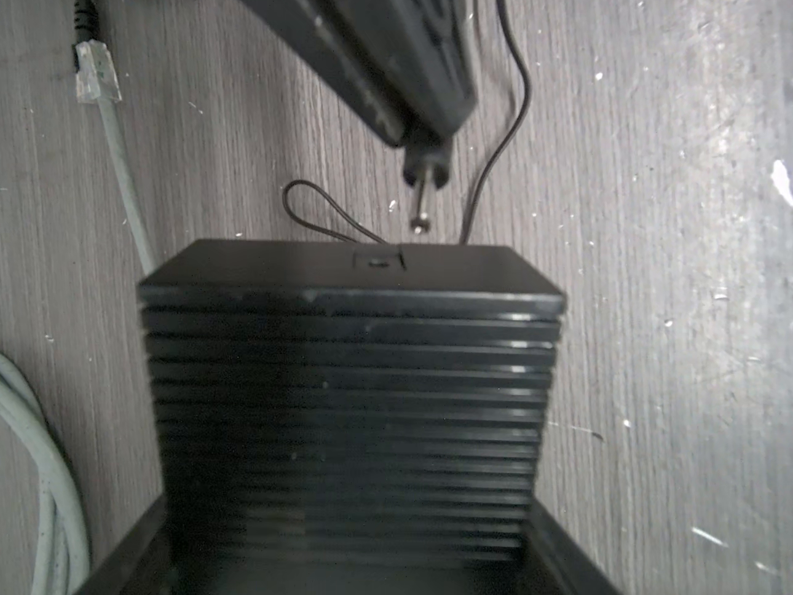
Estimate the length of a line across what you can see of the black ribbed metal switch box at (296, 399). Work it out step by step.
Actual size ≈ 6.4 cm
Edge pixels: (153, 395), (545, 408)
Apparent size = √((545 - 153)² + (408 - 395)²) = 392 px
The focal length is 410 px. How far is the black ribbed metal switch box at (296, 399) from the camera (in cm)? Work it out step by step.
Distance = focal length × actual size / apparent size = 410 × 6.4 / 392 = 6.7 cm
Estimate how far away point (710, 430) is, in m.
0.141
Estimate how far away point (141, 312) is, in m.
0.064
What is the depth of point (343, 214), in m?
0.173
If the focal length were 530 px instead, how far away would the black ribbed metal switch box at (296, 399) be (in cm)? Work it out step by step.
Distance = focal length × actual size / apparent size = 530 × 6.4 / 392 = 8.7 cm
